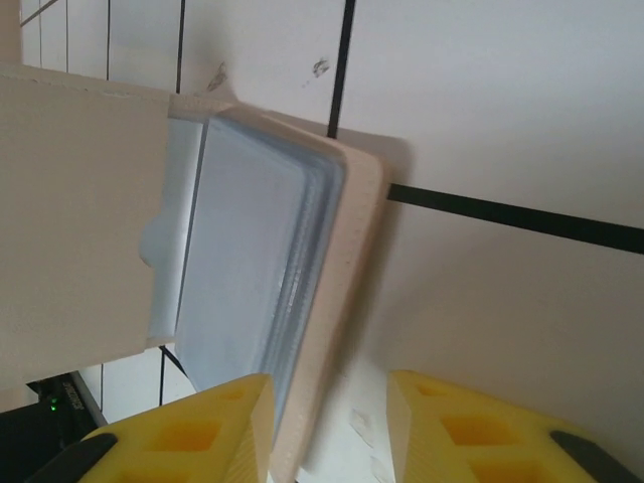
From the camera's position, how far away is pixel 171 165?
14.1 cm

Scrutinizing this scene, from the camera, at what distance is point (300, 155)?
0.334 feet

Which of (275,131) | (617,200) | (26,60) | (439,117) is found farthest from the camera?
(26,60)

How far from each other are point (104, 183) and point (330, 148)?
0.078 metres

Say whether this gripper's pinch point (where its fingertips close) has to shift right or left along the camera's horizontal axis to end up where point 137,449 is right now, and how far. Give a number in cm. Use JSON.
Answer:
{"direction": "left", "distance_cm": 3.0}

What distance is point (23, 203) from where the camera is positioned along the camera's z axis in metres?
0.116

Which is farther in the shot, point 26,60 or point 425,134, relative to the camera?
point 26,60

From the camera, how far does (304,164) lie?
3.90 inches

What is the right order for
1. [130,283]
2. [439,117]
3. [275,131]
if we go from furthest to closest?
[130,283]
[275,131]
[439,117]

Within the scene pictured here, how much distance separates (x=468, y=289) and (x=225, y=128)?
0.090 metres

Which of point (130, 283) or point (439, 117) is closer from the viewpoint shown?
point (439, 117)

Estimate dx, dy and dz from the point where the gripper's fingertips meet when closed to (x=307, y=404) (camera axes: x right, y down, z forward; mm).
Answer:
(-6, 11, 21)

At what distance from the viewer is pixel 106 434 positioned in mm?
64

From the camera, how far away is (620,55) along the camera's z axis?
0.063m

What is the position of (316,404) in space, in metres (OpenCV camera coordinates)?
(-0.002, 0.046, 0.116)

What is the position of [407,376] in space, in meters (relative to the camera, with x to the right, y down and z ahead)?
(0.018, 0.028, 0.084)

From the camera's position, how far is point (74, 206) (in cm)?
12.6

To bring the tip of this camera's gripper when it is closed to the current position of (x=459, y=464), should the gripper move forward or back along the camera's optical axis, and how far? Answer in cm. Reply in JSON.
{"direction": "back", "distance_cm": 3.8}

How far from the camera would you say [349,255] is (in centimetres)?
10.0

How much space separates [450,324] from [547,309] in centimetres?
2.1

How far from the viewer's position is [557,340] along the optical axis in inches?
2.84

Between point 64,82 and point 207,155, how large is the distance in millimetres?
46

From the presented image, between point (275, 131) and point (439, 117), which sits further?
point (275, 131)

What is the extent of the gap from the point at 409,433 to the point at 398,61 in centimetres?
8.0

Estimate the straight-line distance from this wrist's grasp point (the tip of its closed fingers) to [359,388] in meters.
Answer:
0.017

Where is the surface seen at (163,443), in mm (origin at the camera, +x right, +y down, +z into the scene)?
(-27, 34, 67)
